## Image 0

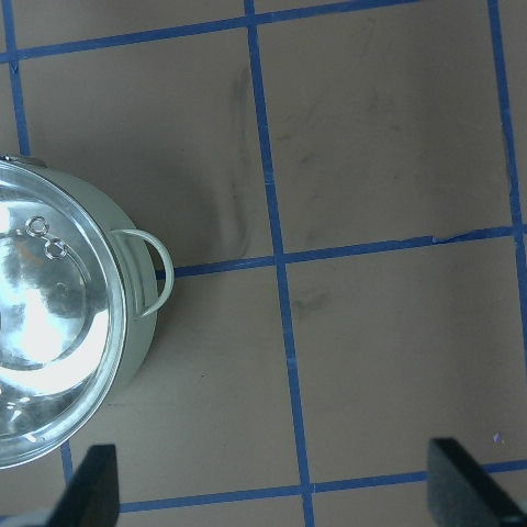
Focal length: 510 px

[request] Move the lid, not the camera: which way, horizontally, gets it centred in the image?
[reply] right
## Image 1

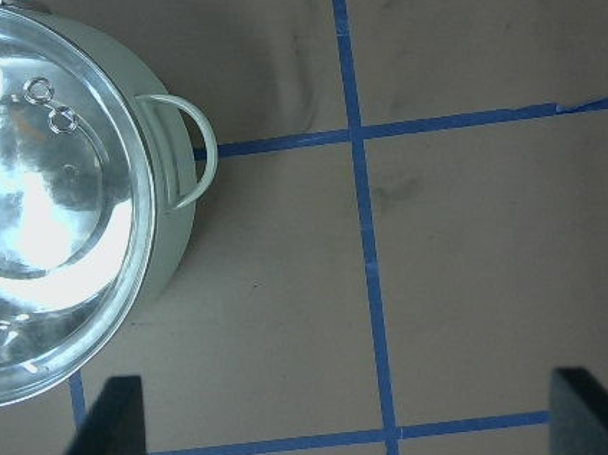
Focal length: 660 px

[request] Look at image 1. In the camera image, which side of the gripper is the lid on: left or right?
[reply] left
